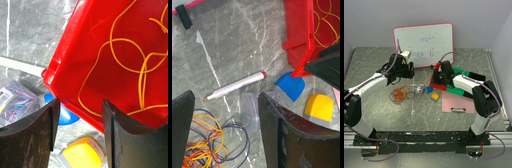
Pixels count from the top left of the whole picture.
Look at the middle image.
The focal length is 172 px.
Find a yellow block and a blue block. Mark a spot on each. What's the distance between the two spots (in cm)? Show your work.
Yellow block: at (319, 107), depth ≈ 29.7 cm
Blue block: at (290, 86), depth ≈ 28.6 cm
Difference in the image plane ≈ 6.6 cm
Depth difference = 29.7 - 28.6 = 1.1 cm
Total distance = √(difference in the image plane² + depth difference²) = √(6.6² + 1.1²) = 6.7 cm
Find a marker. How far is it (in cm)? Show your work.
Location: (235, 85)
Edge pixels: (204, 99), (266, 73)
Size in the image = √((266 - 204)² + (99 - 73)²) = 67 px
Real size ≈ 11.1 cm
Depth = focal length · real size / size in the image = 172 · 11.1 / 67 = 28.5 cm
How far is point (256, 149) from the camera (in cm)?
29.2
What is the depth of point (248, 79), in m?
0.285
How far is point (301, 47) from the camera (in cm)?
25.7
